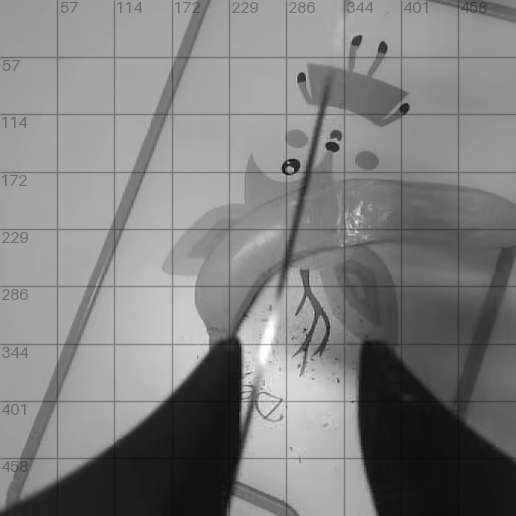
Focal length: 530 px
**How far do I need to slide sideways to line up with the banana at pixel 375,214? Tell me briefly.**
Probably 3.9cm to the right.

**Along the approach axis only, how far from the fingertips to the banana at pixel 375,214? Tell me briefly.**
Around 15.4cm forward.

